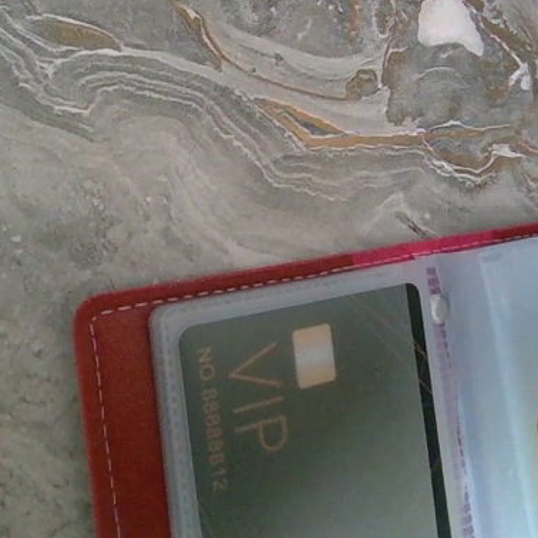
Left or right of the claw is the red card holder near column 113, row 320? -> left
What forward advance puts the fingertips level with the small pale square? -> 0.7 in
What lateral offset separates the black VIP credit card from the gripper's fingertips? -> right by 0.4 in
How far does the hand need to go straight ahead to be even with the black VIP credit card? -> 0.4 in
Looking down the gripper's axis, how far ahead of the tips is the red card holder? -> 0.4 in
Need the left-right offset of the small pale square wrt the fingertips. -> right by 0.4 in
